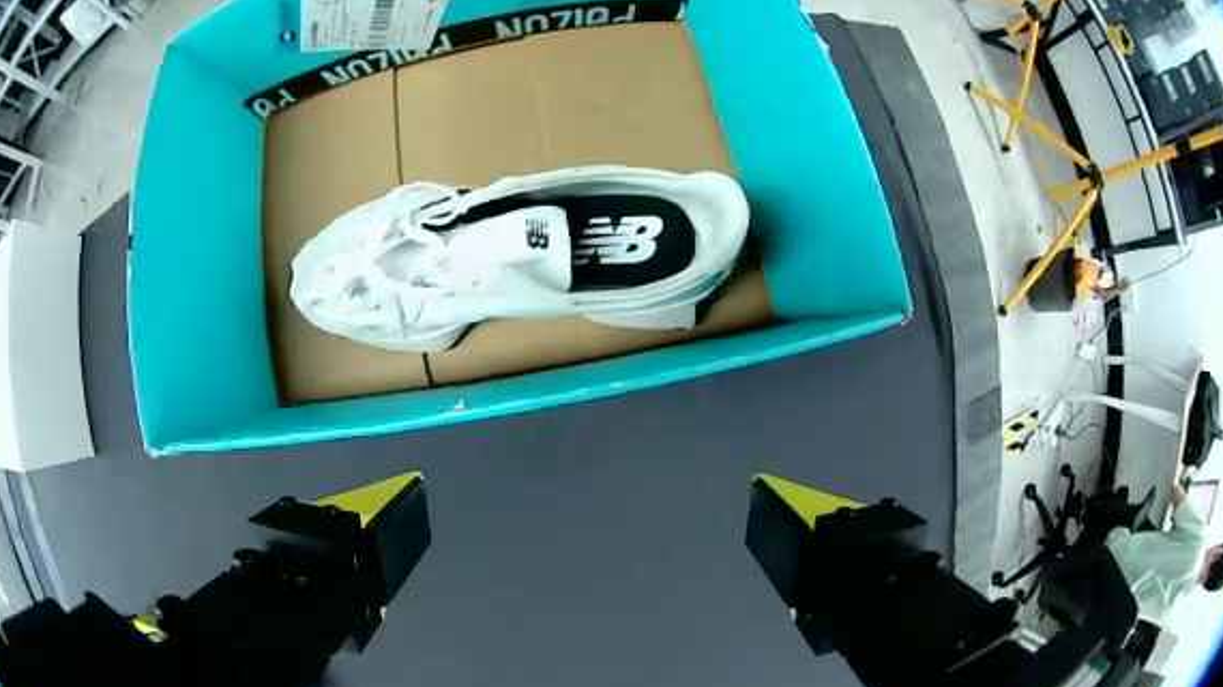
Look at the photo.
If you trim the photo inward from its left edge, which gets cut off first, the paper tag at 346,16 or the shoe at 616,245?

the paper tag

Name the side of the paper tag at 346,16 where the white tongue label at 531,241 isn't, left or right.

left

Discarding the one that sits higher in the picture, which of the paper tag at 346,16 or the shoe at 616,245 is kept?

the shoe

